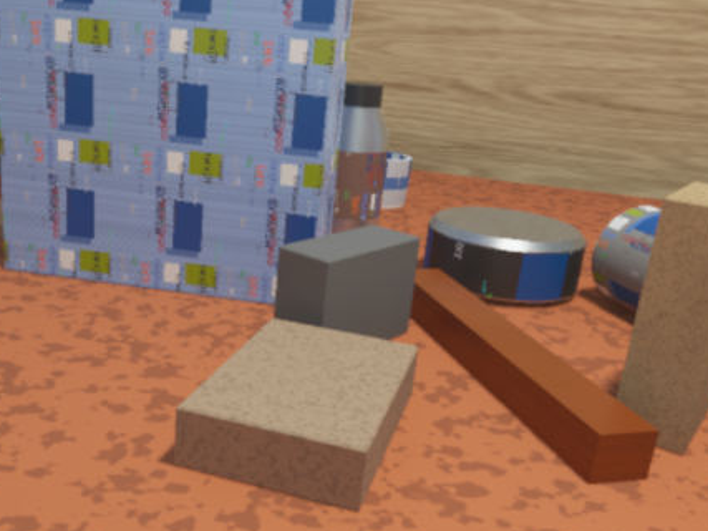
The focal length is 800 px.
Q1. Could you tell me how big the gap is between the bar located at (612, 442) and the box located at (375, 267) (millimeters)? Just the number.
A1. 10

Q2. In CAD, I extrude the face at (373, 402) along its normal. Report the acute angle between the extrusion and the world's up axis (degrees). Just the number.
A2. 0

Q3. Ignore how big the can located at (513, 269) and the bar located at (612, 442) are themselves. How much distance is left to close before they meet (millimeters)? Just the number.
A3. 17

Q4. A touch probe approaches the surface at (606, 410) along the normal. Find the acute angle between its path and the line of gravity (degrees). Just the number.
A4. 0

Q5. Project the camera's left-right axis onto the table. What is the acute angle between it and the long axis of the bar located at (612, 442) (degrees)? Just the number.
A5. 71

